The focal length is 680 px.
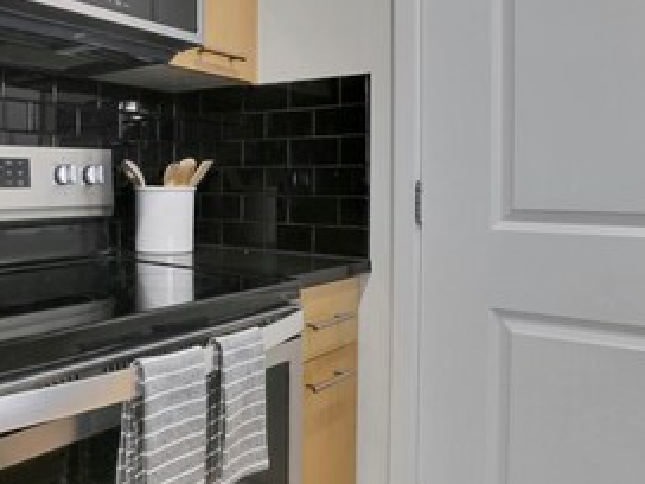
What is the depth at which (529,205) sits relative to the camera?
163cm

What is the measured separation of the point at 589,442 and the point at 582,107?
0.71m

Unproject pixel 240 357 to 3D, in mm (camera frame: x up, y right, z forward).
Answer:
(-200, -150, 1207)

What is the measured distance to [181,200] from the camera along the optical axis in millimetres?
1748

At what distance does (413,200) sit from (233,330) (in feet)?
2.26

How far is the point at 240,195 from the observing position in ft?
6.60

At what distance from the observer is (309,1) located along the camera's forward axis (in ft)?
6.05

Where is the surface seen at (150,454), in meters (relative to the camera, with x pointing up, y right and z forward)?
(-0.31, -0.26, 1.00)

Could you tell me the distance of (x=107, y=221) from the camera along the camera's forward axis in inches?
69.4

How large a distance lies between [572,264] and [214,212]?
98cm

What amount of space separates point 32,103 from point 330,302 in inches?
34.6

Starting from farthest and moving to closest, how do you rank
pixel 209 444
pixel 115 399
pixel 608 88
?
pixel 608 88 > pixel 209 444 > pixel 115 399

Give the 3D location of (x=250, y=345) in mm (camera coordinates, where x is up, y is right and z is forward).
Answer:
(-183, -137, 1233)

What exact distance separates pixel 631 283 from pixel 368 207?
0.59m

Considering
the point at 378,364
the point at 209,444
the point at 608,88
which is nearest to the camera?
the point at 209,444

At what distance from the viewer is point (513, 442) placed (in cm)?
169

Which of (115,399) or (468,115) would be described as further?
(468,115)

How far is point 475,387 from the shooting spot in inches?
67.7

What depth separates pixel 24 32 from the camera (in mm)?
1205

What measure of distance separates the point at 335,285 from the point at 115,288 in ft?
1.96

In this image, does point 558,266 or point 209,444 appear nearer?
point 209,444

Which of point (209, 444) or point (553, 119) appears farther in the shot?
point (553, 119)

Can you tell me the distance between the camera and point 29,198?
4.96 ft
